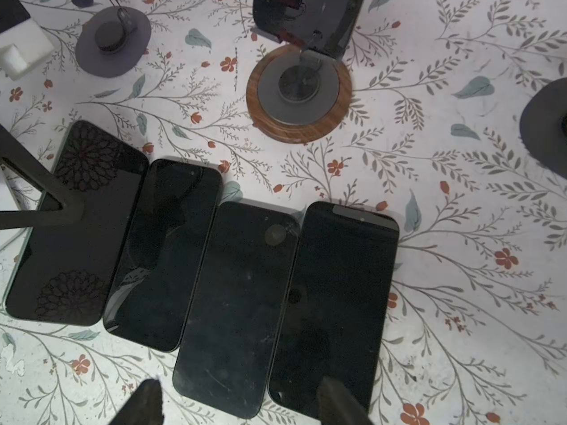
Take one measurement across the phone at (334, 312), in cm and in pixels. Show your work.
Physical span ≈ 7.0 cm
Edge pixels: (287, 303), (383, 322)
Span in pixels = √((383 − 287)² + (322 − 303)²) = 98 px
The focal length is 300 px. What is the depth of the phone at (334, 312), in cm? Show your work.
Depth = focal length × physical span ÷ span in pixels = 300 × 7.0 ÷ 98 = 21.4 cm
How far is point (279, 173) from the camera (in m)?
0.261
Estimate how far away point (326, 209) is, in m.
0.238
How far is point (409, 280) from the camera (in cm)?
22.7
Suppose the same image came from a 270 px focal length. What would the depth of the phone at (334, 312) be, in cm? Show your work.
Depth = focal length × physical span ÷ span in pixels = 270 × 7.0 ÷ 98 = 19.3 cm
